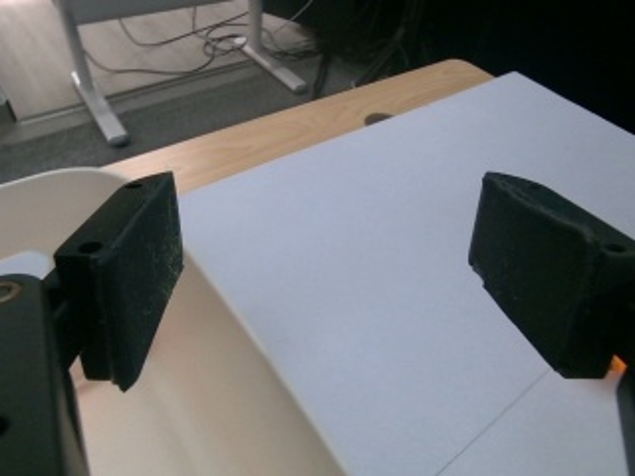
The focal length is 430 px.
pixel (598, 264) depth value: 0.077m.
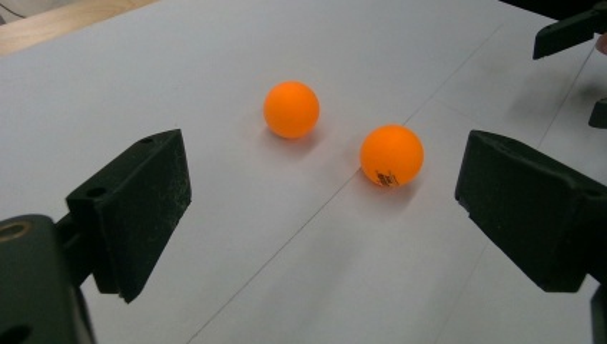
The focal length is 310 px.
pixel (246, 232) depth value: 0.185m.
